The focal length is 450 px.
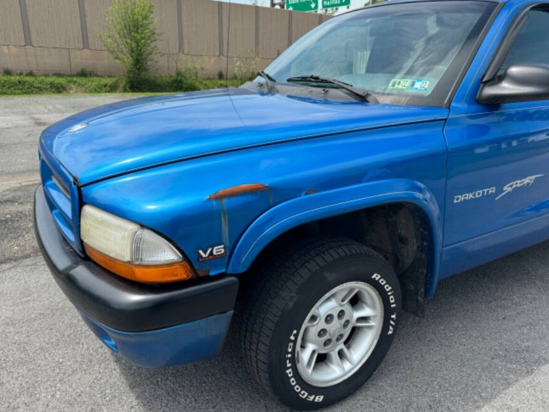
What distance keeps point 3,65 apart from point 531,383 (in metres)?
21.6

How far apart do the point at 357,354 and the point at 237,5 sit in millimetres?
24798

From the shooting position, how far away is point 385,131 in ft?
6.28

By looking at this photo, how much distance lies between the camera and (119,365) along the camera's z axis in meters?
2.24

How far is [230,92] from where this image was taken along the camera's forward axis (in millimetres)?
2824

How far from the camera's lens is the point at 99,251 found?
159 cm

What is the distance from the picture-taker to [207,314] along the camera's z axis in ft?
5.19

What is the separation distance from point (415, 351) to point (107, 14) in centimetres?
2182

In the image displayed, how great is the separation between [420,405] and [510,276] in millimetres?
1614

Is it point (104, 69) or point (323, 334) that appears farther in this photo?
point (104, 69)

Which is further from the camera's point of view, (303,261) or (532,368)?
(532,368)

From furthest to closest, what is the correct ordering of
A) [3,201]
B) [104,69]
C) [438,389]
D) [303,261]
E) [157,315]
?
[104,69] → [3,201] → [438,389] → [303,261] → [157,315]

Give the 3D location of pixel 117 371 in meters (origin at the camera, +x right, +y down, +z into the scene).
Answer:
(-0.77, 0.81, 2.20)

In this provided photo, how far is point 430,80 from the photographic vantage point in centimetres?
225

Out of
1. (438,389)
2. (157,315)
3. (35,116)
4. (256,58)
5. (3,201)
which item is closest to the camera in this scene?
(157,315)

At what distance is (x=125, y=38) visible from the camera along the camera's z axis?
1922 cm

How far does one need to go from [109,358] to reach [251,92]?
5.50 feet

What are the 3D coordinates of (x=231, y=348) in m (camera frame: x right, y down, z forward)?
(-0.23, 0.75, 2.38)

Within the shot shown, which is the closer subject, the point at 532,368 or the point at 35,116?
the point at 532,368

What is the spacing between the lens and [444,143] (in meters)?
2.02

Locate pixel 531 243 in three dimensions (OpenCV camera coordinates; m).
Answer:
(1.53, 0.22, 2.70)

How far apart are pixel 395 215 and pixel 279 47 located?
85.1 feet

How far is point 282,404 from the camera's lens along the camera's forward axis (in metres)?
1.90
